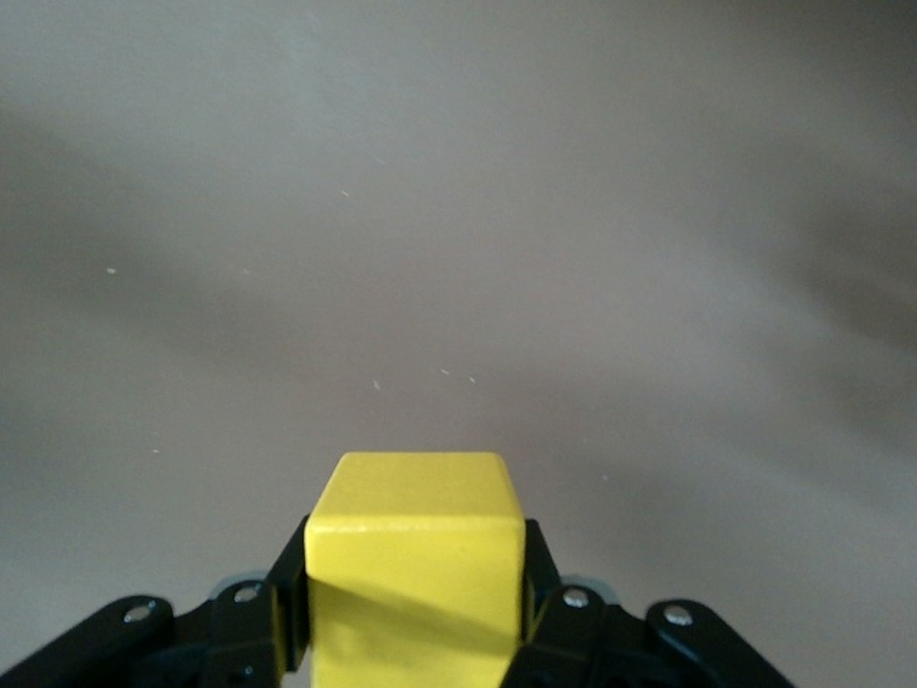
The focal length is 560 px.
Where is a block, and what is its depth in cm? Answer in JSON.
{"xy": [416, 536], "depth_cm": 13.0}
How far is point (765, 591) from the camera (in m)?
0.453
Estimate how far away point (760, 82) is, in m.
0.375
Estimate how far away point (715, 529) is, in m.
0.444
